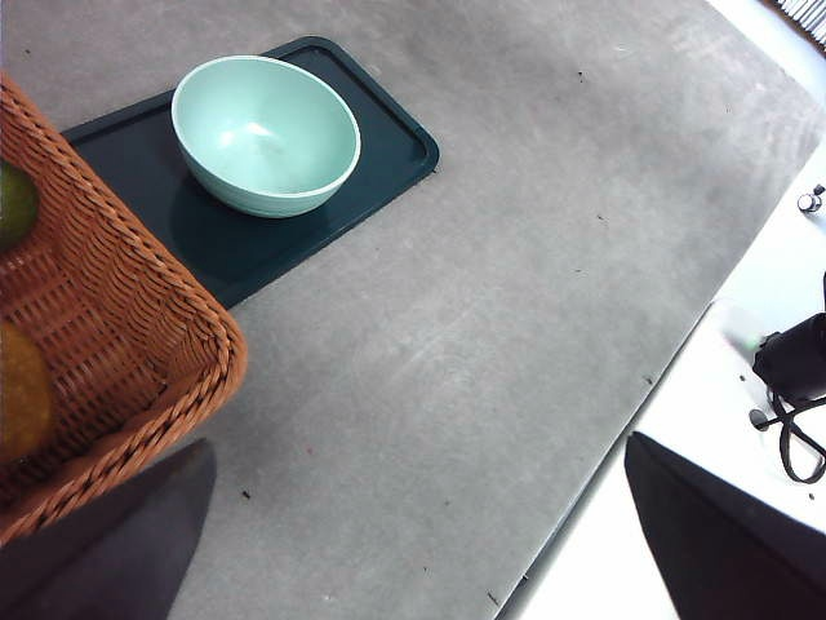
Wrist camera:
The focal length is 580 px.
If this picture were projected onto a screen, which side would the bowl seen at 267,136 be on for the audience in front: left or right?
left
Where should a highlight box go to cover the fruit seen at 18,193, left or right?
left
